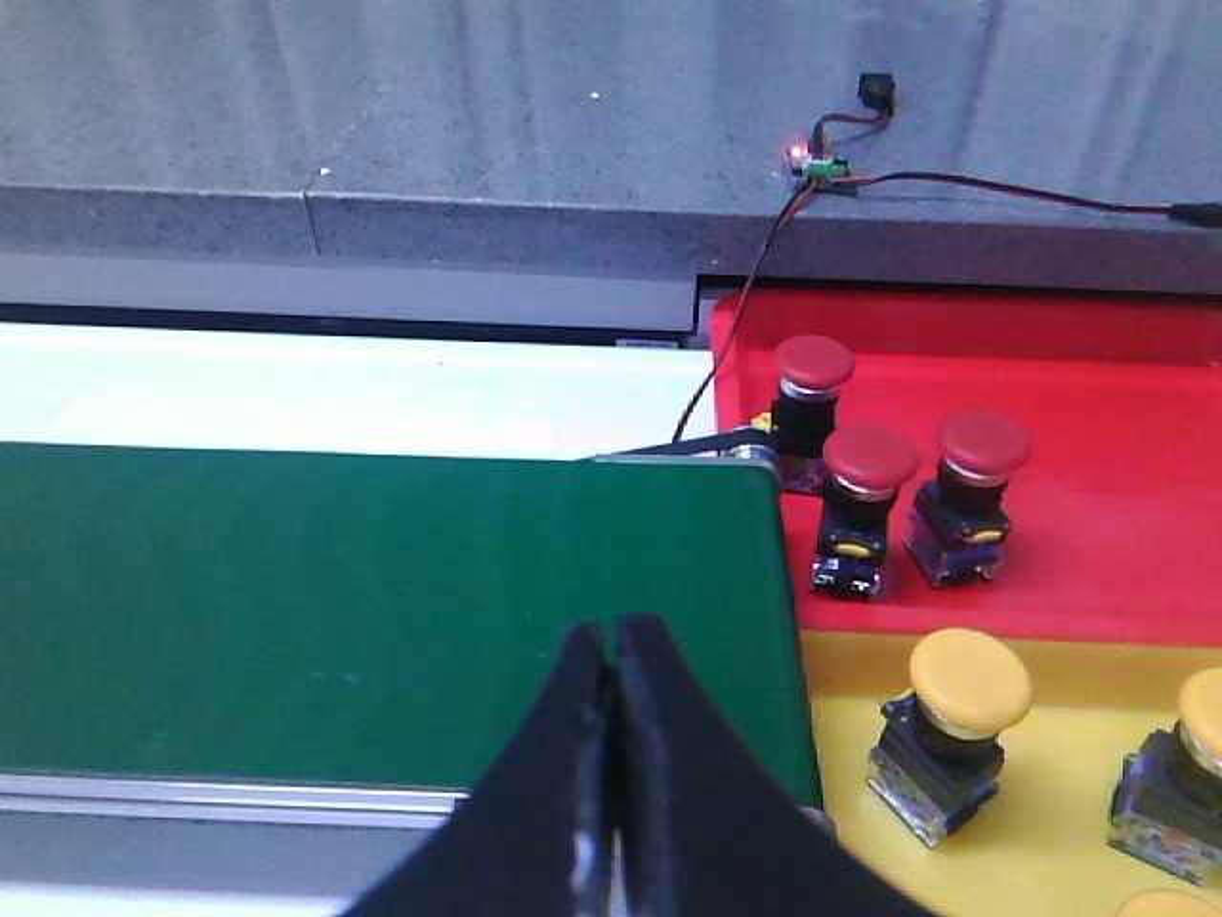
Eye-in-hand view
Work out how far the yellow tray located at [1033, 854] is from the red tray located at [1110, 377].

The actual distance between the yellow tray located at [1033, 854] and the red tray located at [1110, 377] is close to 31.5 centimeters.

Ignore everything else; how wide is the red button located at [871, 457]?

A grasp on the red button located at [871, 457] requires a jaw opening of about 3.7 centimeters.

